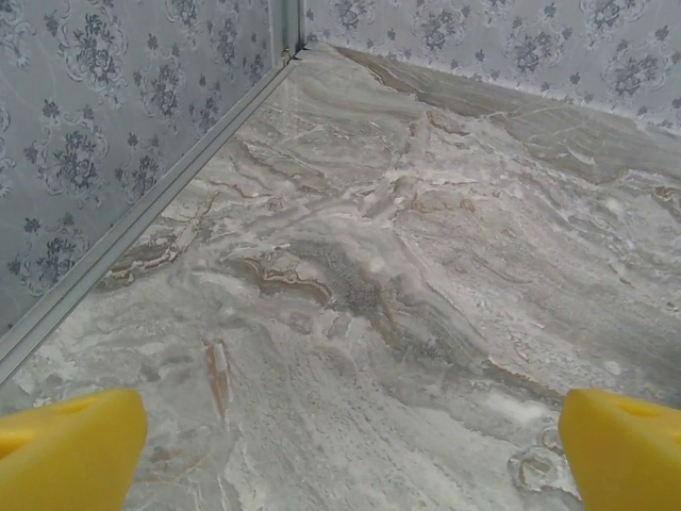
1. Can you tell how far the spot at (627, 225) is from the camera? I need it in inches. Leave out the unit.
14
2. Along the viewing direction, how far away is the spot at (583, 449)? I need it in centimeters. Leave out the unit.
8
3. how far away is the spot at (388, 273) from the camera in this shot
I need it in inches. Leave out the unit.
12
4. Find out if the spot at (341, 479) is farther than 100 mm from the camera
Yes.
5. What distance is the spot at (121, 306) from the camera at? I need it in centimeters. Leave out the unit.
28
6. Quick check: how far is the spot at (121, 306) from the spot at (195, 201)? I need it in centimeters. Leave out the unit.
10
